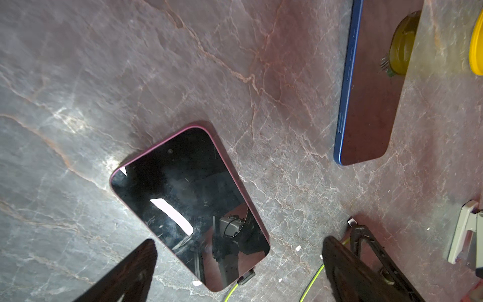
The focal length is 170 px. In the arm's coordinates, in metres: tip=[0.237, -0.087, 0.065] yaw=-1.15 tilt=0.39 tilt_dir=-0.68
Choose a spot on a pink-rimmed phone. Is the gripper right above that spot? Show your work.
Pink-rimmed phone: pixel (188, 198)
Spot straight below the gripper: (220, 198)
Offset right in the picture ≈ -0.024 m
Offset up in the picture ≈ 0.004 m
Picture right, in the arm's axes = (cos(yaw), sin(yaw)) = (cos(-1.15), sin(-1.15)) = (0.408, -0.913)
Picture up, in the arm's axes = (-sin(yaw), cos(yaw)) = (0.913, 0.408)
Move = offset right × picture right + offset up × picture up = -0.024 × (0.408, -0.913) + 0.004 × (0.913, 0.408) = (-0.006, 0.024) m
New position = tip + move = (0.237, -0.087) + (-0.006, 0.024) = (0.231, -0.063) m
Distance to move = √((-0.006)² + 0.024²) = 0.025 m
Lined up (within 0.02 m)? 0.025 ≥ 0.02, so no
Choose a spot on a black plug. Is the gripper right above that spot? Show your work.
Black plug: pixel (246, 277)
Spot straight below the gripper: (220, 198)
Offset right in the picture ≈ 0.025 m
Offset up in the picture ≈ -0.096 m
Picture right, in the arm's axes = (cos(yaw), sin(yaw)) = (cos(-1.15), sin(-1.15)) = (0.408, -0.913)
Picture up, in the arm's axes = (-sin(yaw), cos(yaw)) = (0.913, 0.408)
Move = offset right × picture right + offset up × picture up = 0.025 × (0.408, -0.913) + (-0.096) × (0.913, 0.408) = (-0.077, -0.062) m
New position = tip + move = (0.237, -0.087) + (-0.077, -0.062) = (0.160, -0.149) m
Distance to move = √((-0.077)² + (-0.062)²) = 0.099 m
Lined up (within 0.02 m)? 0.099 ≥ 0.02, so no
